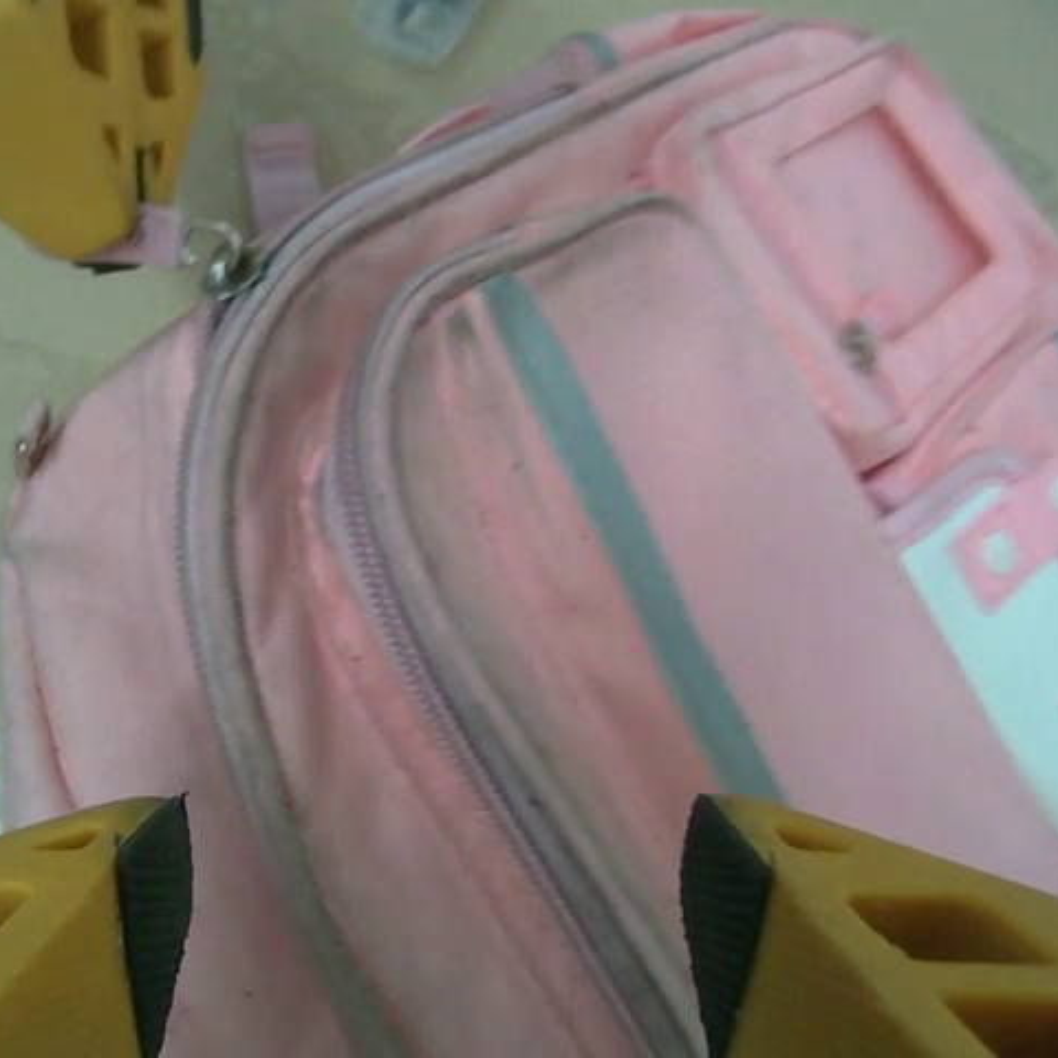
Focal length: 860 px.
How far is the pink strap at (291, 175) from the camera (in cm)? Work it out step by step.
Actual size ≈ 2.5 cm
Endpoints: (250, 181), (315, 172)
Size in the image = √((315 - 250)² + (181 - 172)²) = 66 px
Depth = focal length × actual size / size in the image = 860 × 2.5 / 66 = 32.6 cm
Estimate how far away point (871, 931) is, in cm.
6.7
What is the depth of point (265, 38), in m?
0.350
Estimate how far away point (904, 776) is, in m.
0.215
